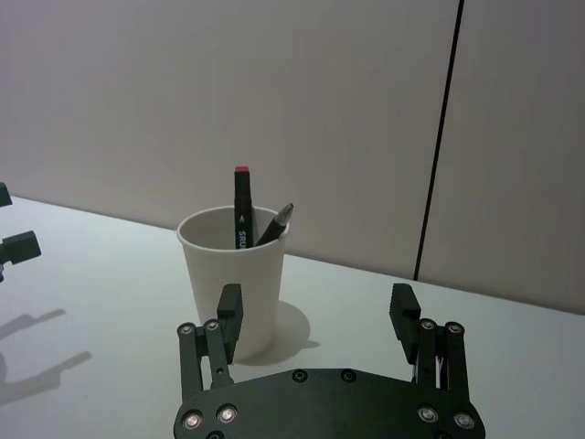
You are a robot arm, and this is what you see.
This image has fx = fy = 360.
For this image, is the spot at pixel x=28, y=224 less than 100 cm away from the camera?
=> Yes.
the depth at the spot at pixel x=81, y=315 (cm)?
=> 35.6
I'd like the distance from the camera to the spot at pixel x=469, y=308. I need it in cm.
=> 37.7
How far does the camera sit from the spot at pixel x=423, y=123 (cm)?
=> 36.1
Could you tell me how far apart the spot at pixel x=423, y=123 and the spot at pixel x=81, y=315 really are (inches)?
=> 15.5
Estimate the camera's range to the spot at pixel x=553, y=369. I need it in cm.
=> 30.2
